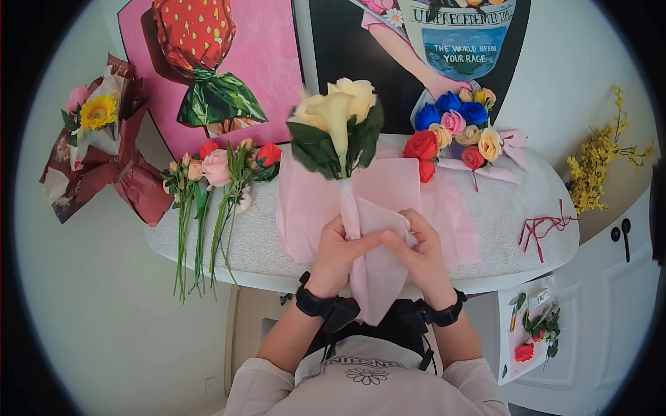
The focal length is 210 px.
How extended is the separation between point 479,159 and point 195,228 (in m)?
0.66

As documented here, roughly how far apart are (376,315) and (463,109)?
44.8 cm

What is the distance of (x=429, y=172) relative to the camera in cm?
40.8

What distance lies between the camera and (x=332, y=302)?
0.29 meters

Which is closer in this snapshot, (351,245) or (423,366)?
(351,245)

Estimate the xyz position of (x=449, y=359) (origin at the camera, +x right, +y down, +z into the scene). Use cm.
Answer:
(19.7, 27.0, 28.2)

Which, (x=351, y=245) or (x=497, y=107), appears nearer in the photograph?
(x=351, y=245)

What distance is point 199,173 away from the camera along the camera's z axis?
40.2 cm

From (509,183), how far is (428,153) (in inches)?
10.95

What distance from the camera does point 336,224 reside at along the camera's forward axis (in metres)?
0.30

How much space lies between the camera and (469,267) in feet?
1.12

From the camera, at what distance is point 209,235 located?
1.328 feet

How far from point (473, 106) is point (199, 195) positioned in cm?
63.8

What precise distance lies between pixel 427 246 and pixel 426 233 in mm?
17

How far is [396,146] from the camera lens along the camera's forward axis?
0.48 metres

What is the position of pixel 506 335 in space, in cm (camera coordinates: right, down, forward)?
(60.3, 45.1, 50.0)

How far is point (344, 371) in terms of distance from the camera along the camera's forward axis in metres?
0.24

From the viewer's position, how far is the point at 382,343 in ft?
1.47

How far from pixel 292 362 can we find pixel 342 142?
351 millimetres

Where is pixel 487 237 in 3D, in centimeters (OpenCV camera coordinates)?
(30.6, 5.4, 36.6)
